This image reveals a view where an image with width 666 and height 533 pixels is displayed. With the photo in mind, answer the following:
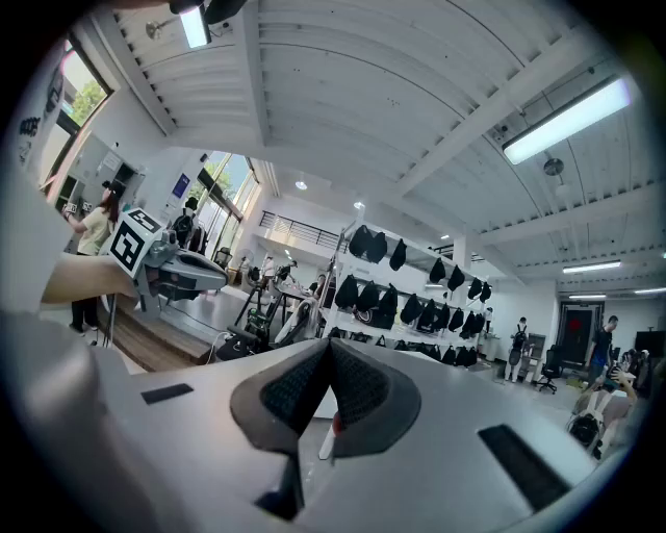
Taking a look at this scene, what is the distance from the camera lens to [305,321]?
1.298 meters

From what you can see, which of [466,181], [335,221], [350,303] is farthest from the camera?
[335,221]

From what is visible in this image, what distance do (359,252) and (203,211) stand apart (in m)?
4.840

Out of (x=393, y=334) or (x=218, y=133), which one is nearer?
(x=393, y=334)

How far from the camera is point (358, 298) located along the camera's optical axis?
1.236 m

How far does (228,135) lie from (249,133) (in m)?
0.385

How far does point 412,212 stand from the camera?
2.290m

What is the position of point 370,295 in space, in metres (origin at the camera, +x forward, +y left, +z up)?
(1.185, -0.295, -0.251)

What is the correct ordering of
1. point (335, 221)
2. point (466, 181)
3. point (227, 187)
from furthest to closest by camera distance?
point (335, 221) > point (227, 187) > point (466, 181)

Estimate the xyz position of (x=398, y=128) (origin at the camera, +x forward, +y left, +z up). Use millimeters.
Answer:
(1277, -679, 1393)

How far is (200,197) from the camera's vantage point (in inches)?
133.06

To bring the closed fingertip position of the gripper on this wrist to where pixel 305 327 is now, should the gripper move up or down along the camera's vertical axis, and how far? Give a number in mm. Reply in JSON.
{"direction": "down", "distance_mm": 538}

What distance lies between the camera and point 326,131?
1570 mm

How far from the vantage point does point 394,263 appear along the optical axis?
131.9cm

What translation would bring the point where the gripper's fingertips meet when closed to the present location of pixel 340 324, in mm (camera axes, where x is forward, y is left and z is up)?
(1092, -71, -435)

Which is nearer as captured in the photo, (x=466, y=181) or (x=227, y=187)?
(x=466, y=181)

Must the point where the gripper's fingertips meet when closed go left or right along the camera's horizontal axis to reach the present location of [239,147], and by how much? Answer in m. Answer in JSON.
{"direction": "left", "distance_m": 1.327}

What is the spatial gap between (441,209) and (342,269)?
7.264 ft

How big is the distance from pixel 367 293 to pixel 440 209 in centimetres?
216.0

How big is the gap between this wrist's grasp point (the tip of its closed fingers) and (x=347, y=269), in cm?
116.0

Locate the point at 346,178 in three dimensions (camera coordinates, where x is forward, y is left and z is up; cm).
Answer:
(205.3, -18.6, 117.7)

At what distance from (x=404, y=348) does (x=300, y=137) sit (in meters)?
2.667

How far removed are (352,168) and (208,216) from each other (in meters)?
4.517

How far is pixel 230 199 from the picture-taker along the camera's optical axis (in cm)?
478.8

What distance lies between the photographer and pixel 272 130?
65.48 inches

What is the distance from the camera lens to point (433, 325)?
4.584ft

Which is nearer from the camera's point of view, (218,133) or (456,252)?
(218,133)
